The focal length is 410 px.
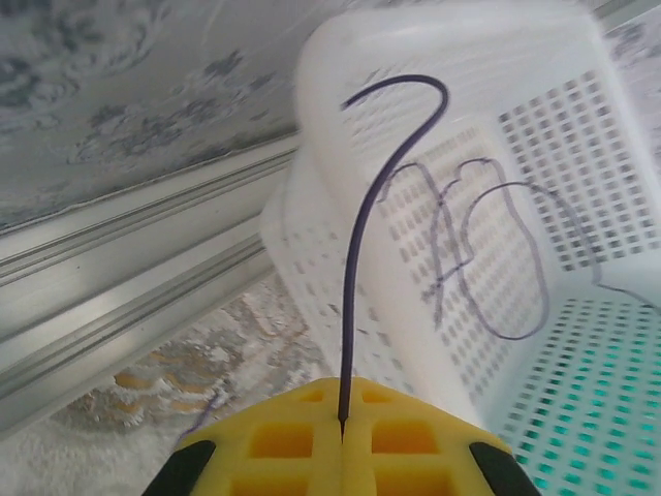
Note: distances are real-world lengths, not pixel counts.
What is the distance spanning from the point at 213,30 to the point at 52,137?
5.2 cm

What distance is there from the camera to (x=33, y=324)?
0.465 feet

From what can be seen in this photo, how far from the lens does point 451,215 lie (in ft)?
0.997

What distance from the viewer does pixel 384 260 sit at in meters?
0.102

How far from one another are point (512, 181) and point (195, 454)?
14.76 inches

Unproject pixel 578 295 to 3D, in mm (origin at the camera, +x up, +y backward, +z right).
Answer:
(-42, -368, 223)

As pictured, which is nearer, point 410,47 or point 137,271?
point 410,47

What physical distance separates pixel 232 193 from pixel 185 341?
4.01 inches

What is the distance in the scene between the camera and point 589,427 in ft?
0.809

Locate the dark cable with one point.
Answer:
(351,269)

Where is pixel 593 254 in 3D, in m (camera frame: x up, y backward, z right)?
(-0.006, -0.367, 0.236)

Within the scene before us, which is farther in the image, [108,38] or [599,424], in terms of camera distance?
[599,424]

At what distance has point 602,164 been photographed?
340 mm

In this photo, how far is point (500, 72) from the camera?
0.294m

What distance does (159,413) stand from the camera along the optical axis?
15.5cm

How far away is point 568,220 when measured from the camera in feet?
1.207

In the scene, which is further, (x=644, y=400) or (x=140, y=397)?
(x=644, y=400)

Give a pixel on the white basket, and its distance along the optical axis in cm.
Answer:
[431,95], 22.2 cm

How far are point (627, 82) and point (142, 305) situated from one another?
1.356 feet
